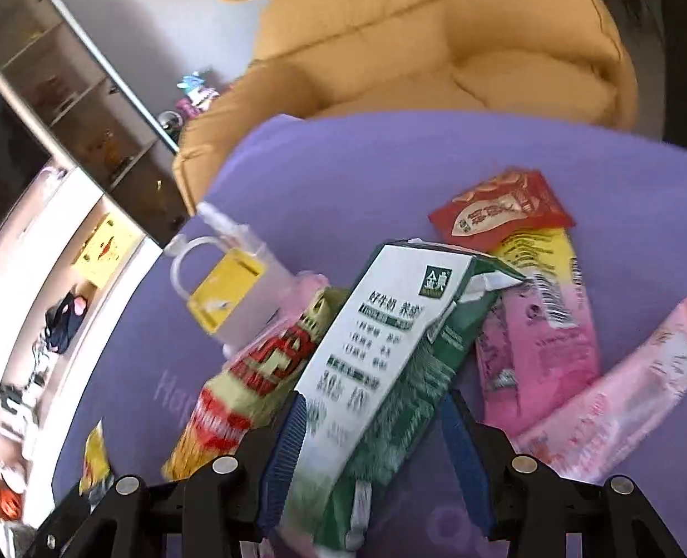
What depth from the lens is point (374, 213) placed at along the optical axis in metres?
0.243

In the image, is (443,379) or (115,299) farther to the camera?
(115,299)

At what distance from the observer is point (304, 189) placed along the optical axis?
30.6 centimetres

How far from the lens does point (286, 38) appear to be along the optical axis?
705 millimetres

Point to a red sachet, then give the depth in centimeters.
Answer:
(501,209), 16.4 centimeters

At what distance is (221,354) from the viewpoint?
0.231 metres

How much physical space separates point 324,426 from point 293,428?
31 millimetres

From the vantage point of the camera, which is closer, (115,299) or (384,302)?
(384,302)

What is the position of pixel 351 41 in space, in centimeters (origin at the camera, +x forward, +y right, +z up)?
(67.0, 0.5, 56.2)

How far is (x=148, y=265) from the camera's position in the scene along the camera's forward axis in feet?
5.049

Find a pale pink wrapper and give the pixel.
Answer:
(624, 394)

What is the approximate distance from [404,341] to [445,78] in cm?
53.1

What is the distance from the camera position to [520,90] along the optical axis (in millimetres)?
343

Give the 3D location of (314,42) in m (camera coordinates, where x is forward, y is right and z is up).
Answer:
(0.698, -0.085, 0.585)

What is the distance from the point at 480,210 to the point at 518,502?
0.476ft

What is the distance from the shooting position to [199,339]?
0.251 meters

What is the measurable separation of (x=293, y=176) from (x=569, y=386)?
29.8 cm

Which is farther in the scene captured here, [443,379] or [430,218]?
[430,218]

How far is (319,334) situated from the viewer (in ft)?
0.514
